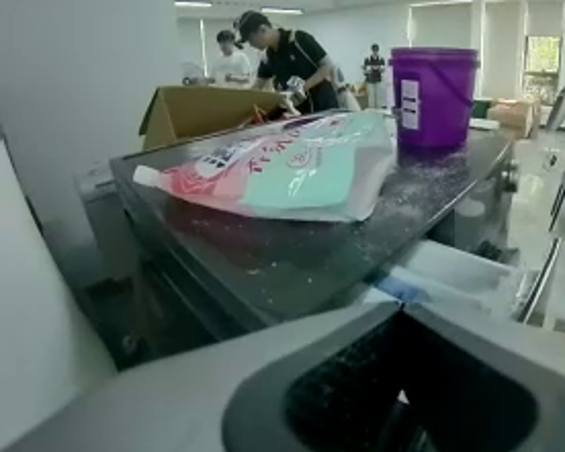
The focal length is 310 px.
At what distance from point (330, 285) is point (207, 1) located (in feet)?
17.02

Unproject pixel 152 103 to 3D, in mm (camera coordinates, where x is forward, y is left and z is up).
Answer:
(990, 442, 374)

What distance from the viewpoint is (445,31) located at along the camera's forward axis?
3271 millimetres

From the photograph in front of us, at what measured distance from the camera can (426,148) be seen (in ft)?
1.47

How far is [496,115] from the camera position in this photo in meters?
3.48

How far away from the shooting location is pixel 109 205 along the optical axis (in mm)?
884

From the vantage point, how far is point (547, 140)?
10.700ft

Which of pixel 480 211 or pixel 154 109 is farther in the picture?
pixel 154 109

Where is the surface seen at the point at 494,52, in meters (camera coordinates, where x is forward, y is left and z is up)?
(3.117, -2.835, 2.388)

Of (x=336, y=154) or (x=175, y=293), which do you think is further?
(x=175, y=293)

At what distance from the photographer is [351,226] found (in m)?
0.27

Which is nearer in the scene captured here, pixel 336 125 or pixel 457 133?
pixel 336 125

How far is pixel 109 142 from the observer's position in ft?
4.46

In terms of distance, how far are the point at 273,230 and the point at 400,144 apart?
1.031 ft

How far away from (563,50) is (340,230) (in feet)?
16.27

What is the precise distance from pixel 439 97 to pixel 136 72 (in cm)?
138.3

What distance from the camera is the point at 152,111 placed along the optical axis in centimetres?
99.4

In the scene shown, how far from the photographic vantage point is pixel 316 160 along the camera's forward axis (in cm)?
25.4

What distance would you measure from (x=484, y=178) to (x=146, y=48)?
4.973ft

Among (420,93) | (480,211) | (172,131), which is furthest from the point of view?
(172,131)

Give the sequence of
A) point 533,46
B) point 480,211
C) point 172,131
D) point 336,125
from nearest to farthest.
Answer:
point 336,125 → point 480,211 → point 172,131 → point 533,46

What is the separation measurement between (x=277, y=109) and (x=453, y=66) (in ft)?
3.10

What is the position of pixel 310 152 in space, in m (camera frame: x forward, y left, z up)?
(0.262, -0.022, 0.062)
